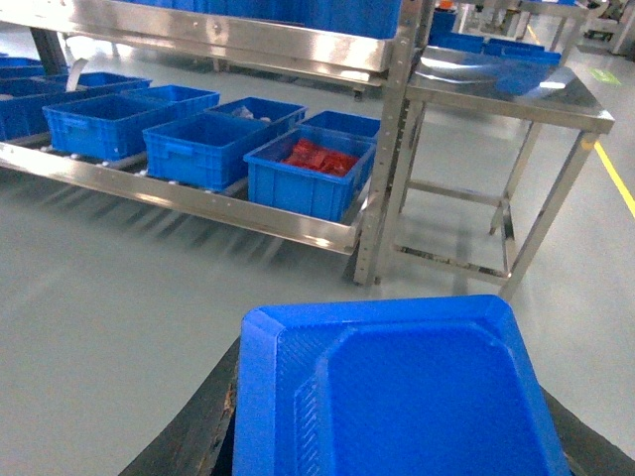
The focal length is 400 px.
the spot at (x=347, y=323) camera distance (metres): 0.07
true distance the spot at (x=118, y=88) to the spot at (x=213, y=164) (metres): 1.01
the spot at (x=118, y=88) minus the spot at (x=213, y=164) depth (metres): 0.61
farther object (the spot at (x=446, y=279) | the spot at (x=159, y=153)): spot at (x=446, y=279)
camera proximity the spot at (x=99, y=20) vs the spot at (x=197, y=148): spot at (x=99, y=20)
